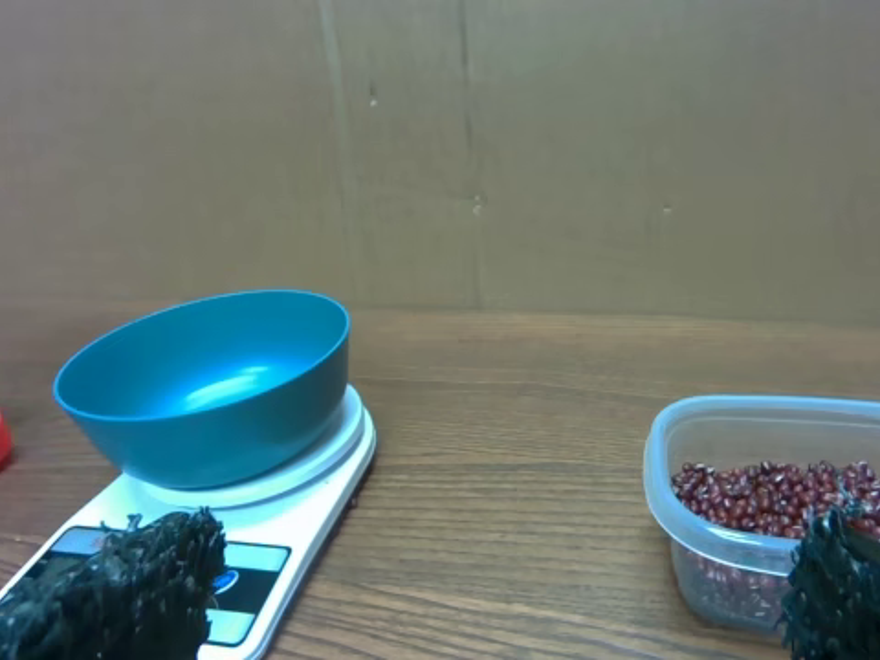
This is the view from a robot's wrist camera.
Question: Along the approach direction, how far is the blue bowl near [220, 356] past the fingertips in centimetres? A rough figure will do.
Answer: About 32cm.

Question: How far do I need to slide sideways to line up with the white scale near [279, 512] in centimetres? A rough figure will do.
Answer: 14cm left.

Question: how far do the fingers have to go forward to get to the white scale near [279, 512]
Use centimetres. A rough figure will do.
Answer: About 19cm.

Question: Would you say the blue bowl near [220, 356] is left or right of the gripper?
Answer: Left.

